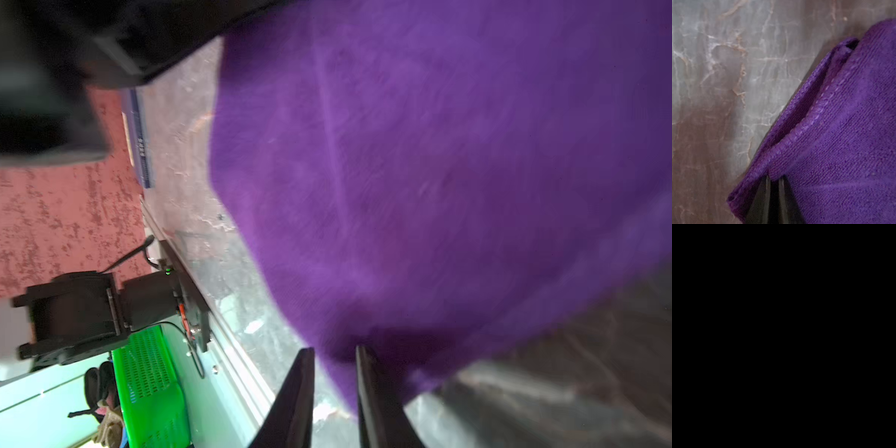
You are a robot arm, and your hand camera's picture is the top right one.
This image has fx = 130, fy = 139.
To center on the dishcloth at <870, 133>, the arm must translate right.
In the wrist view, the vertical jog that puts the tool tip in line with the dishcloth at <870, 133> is 3.7 cm up.
